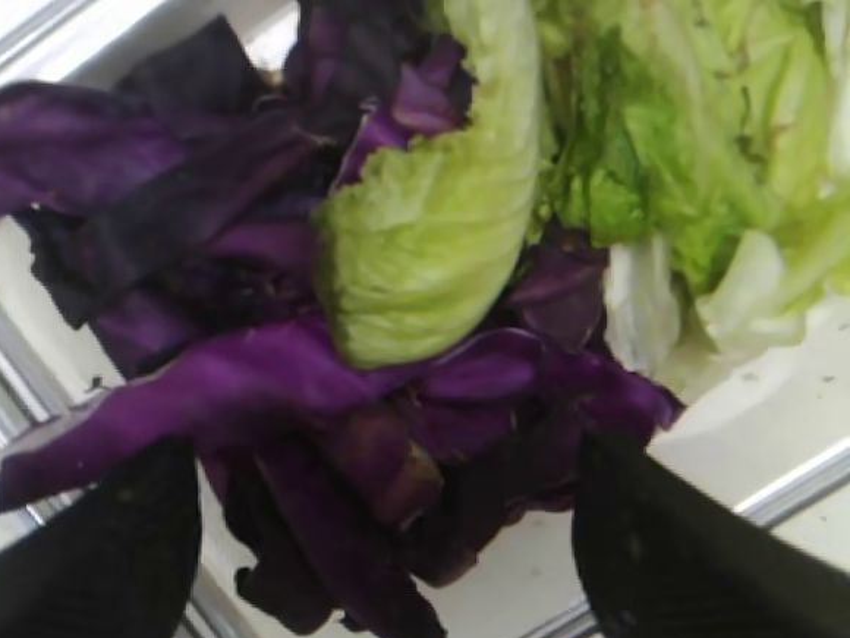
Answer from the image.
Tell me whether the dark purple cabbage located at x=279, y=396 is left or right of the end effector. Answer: That's left.
